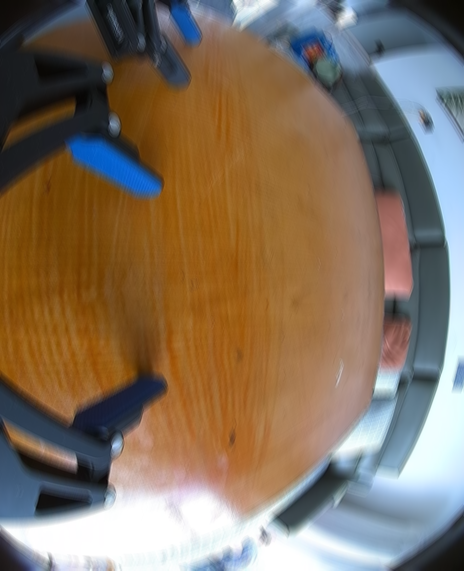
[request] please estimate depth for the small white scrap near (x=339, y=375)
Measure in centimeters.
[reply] The photo places the small white scrap near (x=339, y=375) at a depth of 23.5 centimeters.
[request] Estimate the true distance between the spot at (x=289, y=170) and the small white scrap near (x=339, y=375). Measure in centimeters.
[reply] The spot at (x=289, y=170) and the small white scrap near (x=339, y=375) are 24.4 centimeters apart.
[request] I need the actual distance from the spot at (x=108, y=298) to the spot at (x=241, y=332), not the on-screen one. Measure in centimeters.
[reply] Taking depth into account, the spot at (x=108, y=298) and the spot at (x=241, y=332) are 8.4 centimeters apart.
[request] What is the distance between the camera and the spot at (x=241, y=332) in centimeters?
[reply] Relative to the camera, the spot at (x=241, y=332) sits at a depth of 13.9 centimeters.
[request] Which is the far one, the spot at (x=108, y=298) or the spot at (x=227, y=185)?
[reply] Measured from the camera, the farther of the spot at (x=108, y=298) and the spot at (x=227, y=185) is the spot at (x=227, y=185).
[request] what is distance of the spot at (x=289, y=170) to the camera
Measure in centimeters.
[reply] The distance from the camera to the spot at (x=289, y=170) is 17.8 centimeters.
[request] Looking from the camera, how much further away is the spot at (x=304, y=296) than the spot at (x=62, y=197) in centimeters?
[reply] From the viewpoint, the spot at (x=304, y=296) is farther than the spot at (x=62, y=197) by approximately 10.5 centimeters.
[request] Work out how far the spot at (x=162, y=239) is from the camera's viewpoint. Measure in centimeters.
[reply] From where the picture was taken, the spot at (x=162, y=239) is about 10.8 centimeters away.
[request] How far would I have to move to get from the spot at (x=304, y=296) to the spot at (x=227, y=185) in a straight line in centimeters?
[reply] The distance from the spot at (x=304, y=296) to the spot at (x=227, y=185) is 11.2 centimeters.
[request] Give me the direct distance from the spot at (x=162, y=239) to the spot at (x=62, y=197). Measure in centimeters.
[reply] The vector from the spot at (x=162, y=239) to the spot at (x=62, y=197) has a length of 5.7 centimeters.
